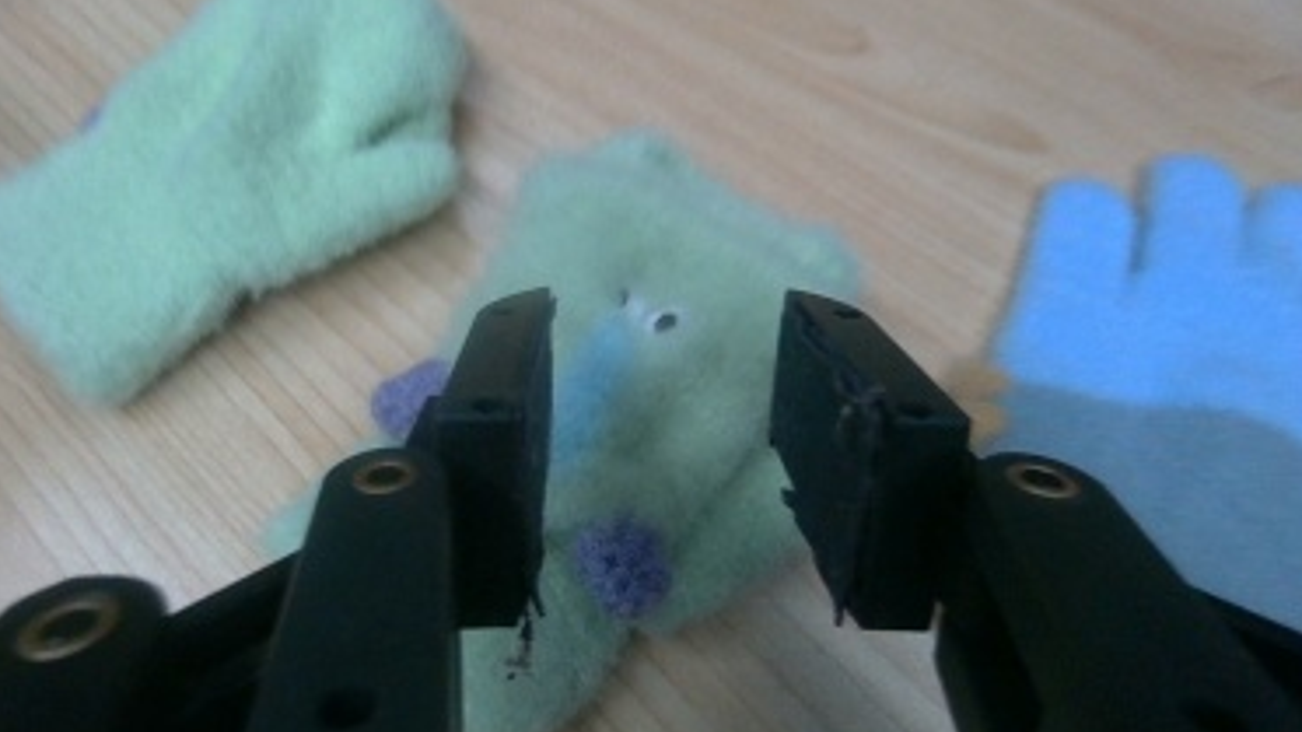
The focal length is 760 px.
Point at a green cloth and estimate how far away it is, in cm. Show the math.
Position in the image: (260, 155)
Endpoints: (37, 347), (437, 1)
Span in the image = √((437 - 37)² + (347 - 1)²) = 529 px
True span ≈ 10.6 cm
Depth = focal length × true span / span in the image = 760 × 10.6 / 529 = 15.2 cm
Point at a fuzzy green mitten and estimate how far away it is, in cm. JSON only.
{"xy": [666, 260], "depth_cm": 12.0}
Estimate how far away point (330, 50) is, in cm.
16.5
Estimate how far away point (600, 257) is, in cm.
12.3
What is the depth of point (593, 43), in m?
0.200
